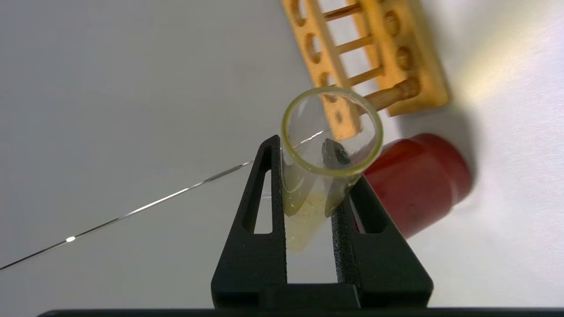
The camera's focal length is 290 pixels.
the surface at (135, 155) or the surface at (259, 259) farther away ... surface at (135, 155)
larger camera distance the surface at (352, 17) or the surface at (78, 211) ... surface at (78, 211)
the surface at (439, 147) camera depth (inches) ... 9
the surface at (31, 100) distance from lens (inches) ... 14
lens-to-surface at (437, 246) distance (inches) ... 12
